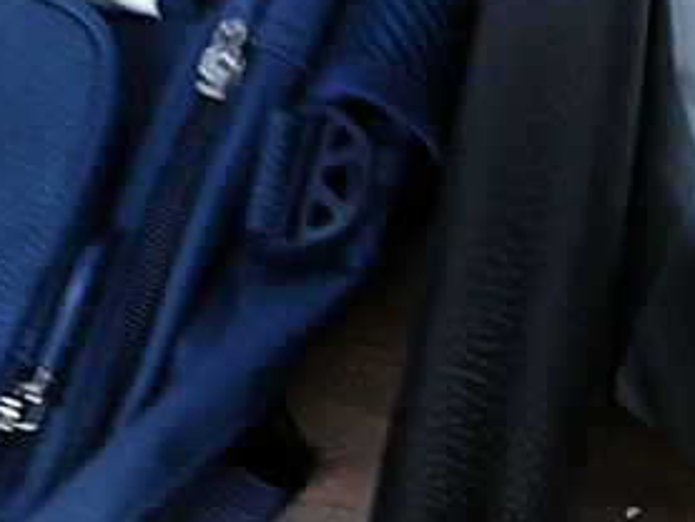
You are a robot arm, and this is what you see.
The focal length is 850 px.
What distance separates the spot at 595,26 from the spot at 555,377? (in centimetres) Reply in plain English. The spot at 595,26 and the spot at 555,377 are 5.4 cm apart.
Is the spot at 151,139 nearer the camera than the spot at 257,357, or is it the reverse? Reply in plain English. Of the spot at 151,139 and the spot at 257,357, the lower depth value goes to the spot at 257,357.
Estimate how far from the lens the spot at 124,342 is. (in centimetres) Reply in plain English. The spot at 124,342 has a depth from the camera of 18.4 cm.
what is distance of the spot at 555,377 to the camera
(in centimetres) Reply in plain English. The camera is separated from the spot at 555,377 by 11.4 cm.
